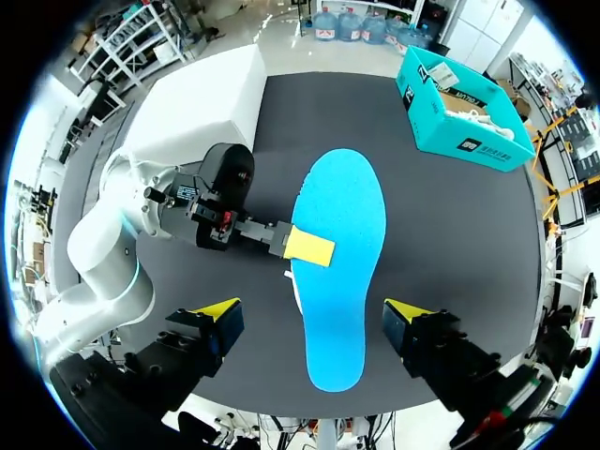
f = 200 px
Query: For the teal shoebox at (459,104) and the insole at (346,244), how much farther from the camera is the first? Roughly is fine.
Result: 28 cm more distance.
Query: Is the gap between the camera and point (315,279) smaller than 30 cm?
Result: yes
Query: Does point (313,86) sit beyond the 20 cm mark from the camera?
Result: yes
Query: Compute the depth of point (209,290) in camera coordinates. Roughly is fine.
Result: Around 39 cm.
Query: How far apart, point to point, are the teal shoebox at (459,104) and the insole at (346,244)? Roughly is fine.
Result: I get 72 cm.
